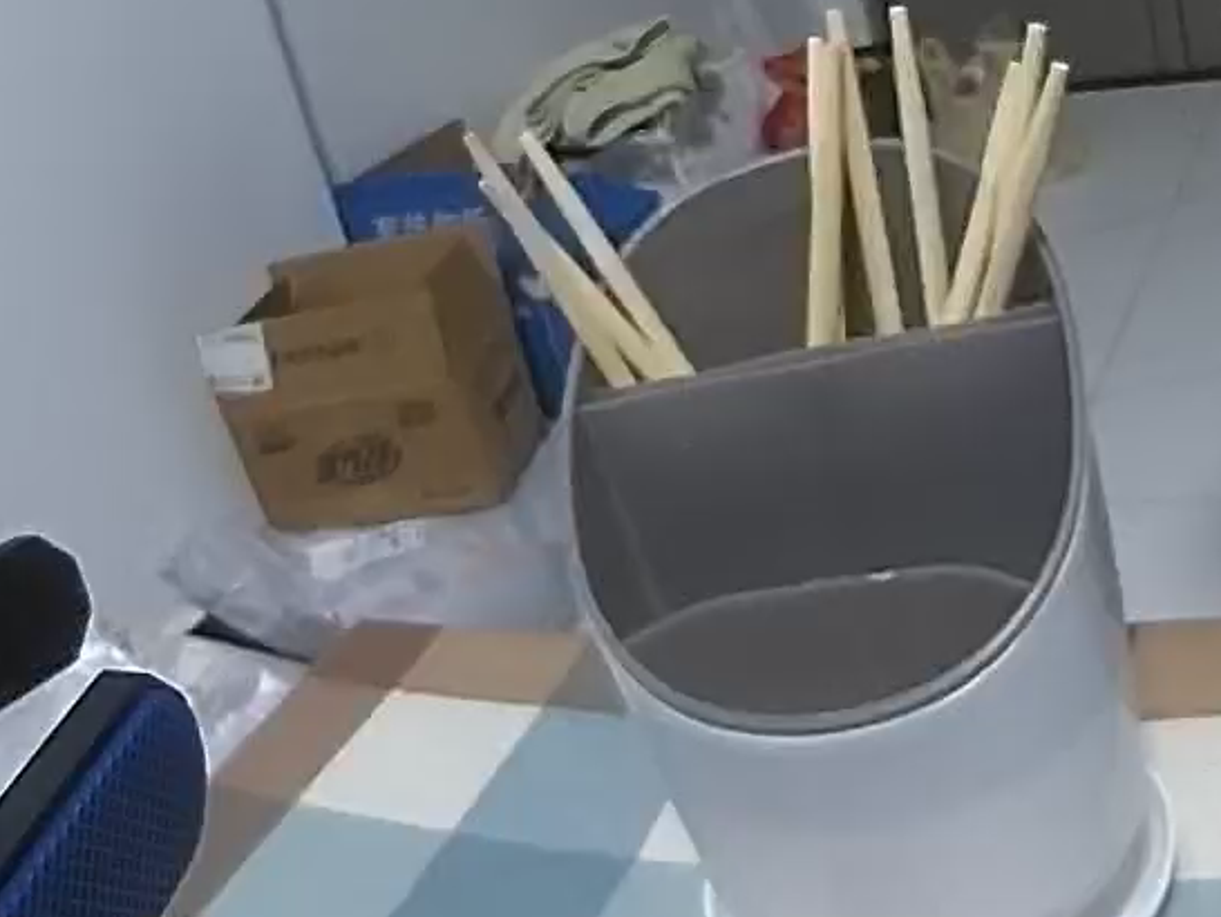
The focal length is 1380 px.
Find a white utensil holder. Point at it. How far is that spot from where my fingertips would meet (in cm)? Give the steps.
Where the fingertips would meet: at (798, 666), depth ≈ 12.9 cm
White utensil holder: at (895, 770), depth ≈ 24.3 cm
Forward = object depth − fingertip depth = 24.3 − 12.9 = 11.4 cm
Right of the fingertips ≈ 1.9 cm
Down from the fingertips ≈ 5.3 cm
Straight-line distance = √(forward² + right² + down²) = √(11.4² + 1.9² + 5.3²) = 12.7 cm
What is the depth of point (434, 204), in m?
1.439
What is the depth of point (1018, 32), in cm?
262.8
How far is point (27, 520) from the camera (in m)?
1.096
